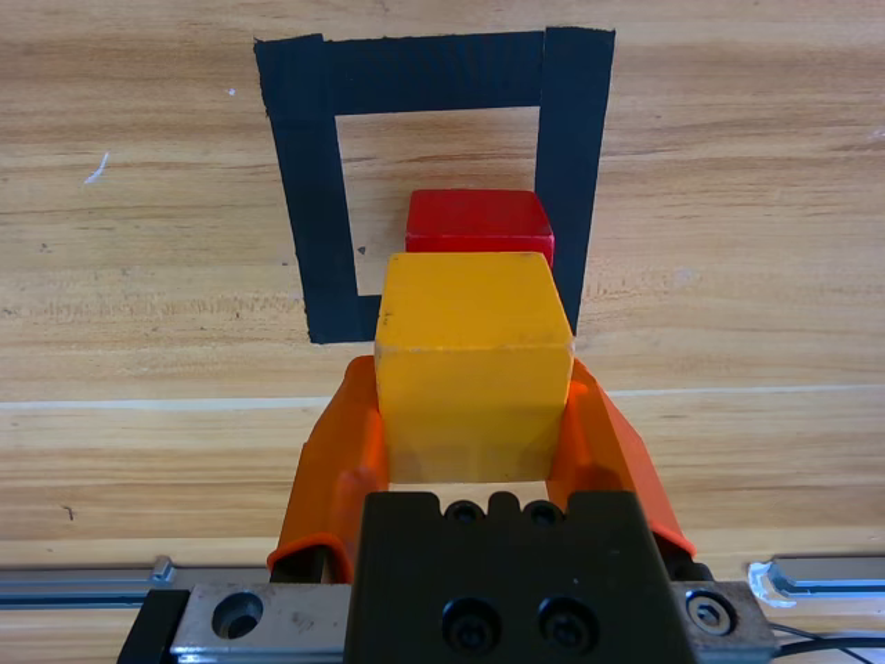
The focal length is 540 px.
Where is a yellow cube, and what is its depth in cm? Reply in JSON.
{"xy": [474, 342], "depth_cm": 10.9}
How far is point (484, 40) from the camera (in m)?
0.152
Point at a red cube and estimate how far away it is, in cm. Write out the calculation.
Location: (450, 220)
Opposite edges: (407, 215), (551, 229)
Size in pixels = √((551 − 407)² + (229 − 215)²) = 145 px
Real size ≈ 4.1 cm
Distance from the camera = focal length × real size ÷ size in pixels = 540 × 4.1 ÷ 145 = 15.3 cm
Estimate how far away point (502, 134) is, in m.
0.167
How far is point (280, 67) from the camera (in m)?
0.156
